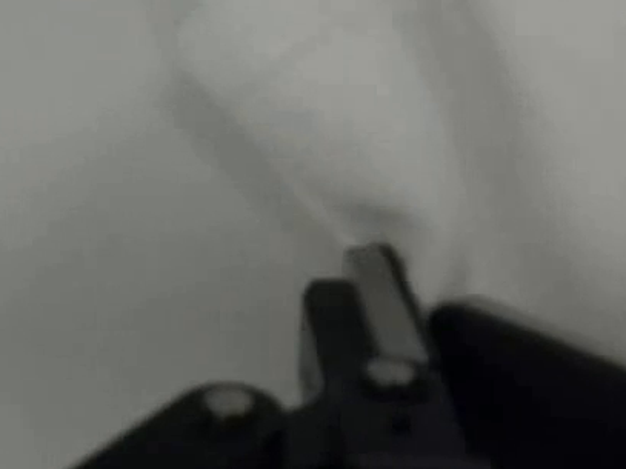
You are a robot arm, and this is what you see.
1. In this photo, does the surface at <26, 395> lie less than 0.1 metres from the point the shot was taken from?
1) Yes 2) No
2)
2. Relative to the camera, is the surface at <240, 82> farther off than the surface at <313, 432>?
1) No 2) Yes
2)
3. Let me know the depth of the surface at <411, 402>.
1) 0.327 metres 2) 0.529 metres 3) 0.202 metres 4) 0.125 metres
4)
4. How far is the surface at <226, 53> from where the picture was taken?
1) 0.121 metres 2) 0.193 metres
2)
